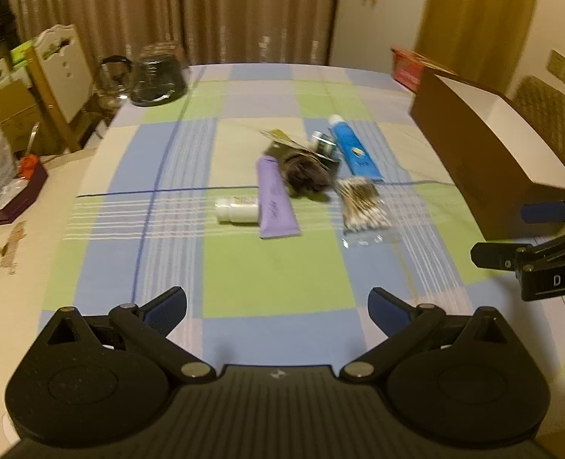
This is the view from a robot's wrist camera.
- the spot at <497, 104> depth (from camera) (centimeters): 46.0
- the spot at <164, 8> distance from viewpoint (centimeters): 97.3
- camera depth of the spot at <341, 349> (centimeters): 22.7
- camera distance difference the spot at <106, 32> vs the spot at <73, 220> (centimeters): 68.9
